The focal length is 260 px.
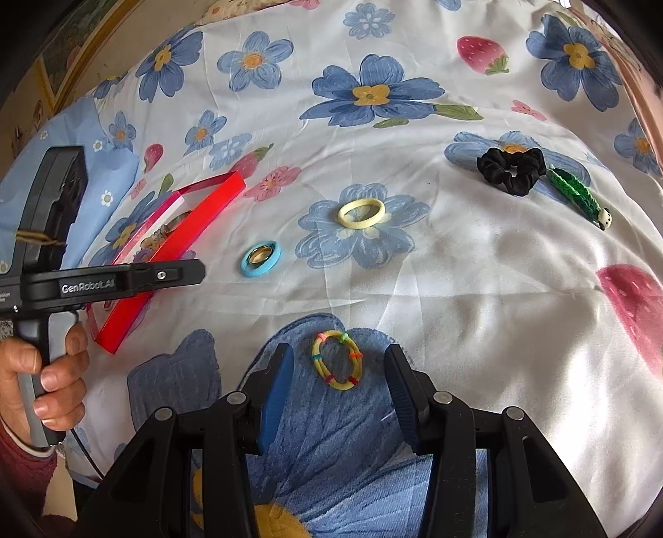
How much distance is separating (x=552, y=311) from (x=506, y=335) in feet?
0.12

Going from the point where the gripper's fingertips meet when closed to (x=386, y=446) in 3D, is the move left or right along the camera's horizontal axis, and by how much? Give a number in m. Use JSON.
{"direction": "right", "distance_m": 0.020}

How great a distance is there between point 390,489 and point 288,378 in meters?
0.07

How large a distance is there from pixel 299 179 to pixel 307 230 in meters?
0.10

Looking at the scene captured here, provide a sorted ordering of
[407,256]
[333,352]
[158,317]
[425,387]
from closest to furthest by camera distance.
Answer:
1. [425,387]
2. [333,352]
3. [407,256]
4. [158,317]

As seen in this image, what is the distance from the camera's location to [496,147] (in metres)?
0.22

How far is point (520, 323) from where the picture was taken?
0.11 meters

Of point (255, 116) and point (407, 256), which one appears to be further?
point (255, 116)

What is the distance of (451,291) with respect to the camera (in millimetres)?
141

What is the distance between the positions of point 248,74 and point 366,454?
0.68 meters

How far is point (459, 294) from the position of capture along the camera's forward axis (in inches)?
5.41

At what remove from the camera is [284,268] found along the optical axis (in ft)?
0.63

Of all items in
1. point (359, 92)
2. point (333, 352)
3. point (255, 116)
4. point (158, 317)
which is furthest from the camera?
point (255, 116)

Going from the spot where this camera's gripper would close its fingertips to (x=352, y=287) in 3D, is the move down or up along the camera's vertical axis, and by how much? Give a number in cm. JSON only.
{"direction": "up", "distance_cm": 3.4}

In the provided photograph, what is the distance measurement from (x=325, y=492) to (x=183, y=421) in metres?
0.07

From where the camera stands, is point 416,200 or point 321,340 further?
point 416,200

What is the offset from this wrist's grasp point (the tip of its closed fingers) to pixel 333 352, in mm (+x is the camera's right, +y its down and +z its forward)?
(-2, 0, 2)

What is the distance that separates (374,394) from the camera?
4.41 inches

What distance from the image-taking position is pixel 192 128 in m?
0.52

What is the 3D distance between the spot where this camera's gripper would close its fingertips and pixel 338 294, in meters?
0.04

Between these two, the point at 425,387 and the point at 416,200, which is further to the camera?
the point at 416,200

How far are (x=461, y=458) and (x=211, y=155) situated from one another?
615 mm

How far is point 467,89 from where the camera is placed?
337 mm

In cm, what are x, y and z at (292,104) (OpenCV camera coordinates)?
(-9.7, -39.7, 46.0)

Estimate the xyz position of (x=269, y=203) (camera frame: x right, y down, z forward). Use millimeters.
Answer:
(-74, -89, 269)

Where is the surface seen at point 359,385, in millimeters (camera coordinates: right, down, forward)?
(11, 50, 117)

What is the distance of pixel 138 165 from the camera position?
1.972 feet
